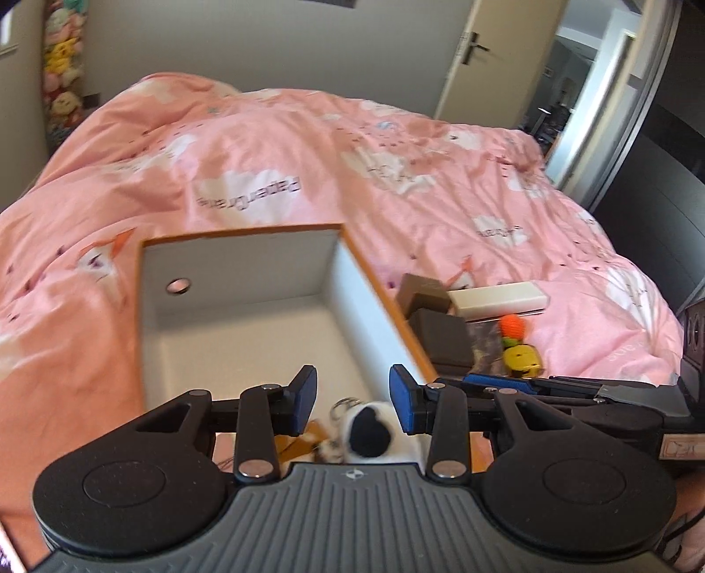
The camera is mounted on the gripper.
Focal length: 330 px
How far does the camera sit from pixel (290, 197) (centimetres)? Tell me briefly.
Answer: I'd say 50.8 centimetres.
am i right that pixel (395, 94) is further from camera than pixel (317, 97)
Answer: yes
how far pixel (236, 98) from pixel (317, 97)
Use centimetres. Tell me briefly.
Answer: It comes to 29.2 centimetres.
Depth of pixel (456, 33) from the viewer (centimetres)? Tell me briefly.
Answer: It's about 159.7 centimetres away.
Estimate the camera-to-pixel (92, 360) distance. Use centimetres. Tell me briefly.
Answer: It's roughly 22.9 centimetres from the lens.
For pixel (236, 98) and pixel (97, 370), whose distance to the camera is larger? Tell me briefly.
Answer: Probably pixel (236, 98).
